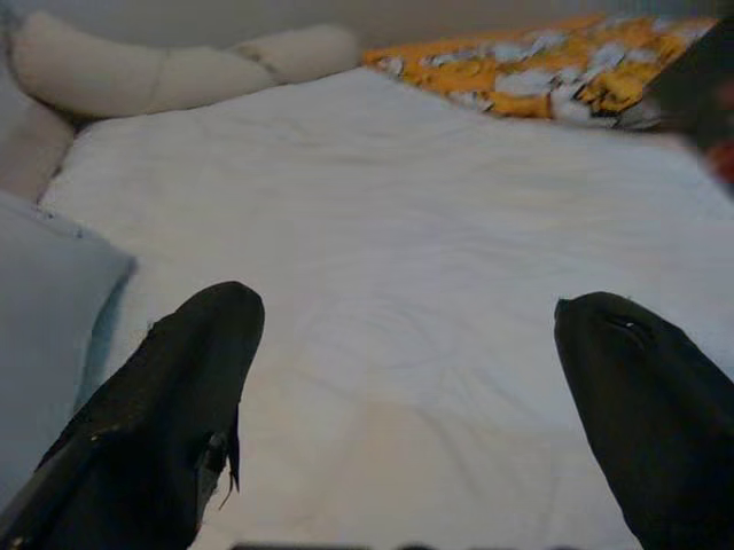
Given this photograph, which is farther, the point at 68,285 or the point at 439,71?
the point at 439,71

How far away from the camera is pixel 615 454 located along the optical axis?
8.0 cm

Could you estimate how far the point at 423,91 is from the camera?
992 millimetres

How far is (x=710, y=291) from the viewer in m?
0.418

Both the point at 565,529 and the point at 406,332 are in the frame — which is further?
the point at 406,332

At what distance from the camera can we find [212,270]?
19.87 inches

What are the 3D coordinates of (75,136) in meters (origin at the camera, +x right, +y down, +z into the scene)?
(-0.620, -0.292, 0.976)

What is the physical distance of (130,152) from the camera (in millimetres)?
858

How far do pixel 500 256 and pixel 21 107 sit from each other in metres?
0.911

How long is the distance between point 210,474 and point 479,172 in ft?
2.067

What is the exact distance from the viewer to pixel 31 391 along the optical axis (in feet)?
0.962

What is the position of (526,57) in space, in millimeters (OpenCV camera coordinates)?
(369, -520, 1111)

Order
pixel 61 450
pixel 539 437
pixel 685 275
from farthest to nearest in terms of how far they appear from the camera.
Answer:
pixel 685 275, pixel 539 437, pixel 61 450

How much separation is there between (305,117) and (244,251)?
483 millimetres

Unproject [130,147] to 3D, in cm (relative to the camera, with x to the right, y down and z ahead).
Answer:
(-45.7, -24.5, 88.6)

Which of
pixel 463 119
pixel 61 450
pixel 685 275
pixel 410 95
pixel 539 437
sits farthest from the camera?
pixel 410 95

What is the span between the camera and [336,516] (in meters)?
0.285

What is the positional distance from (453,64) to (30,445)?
1.093 meters

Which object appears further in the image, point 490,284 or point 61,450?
point 490,284

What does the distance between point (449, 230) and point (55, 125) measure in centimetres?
86.3

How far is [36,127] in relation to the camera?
86.3cm

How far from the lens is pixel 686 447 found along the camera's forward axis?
64 millimetres

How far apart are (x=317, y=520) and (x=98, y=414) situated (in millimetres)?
258
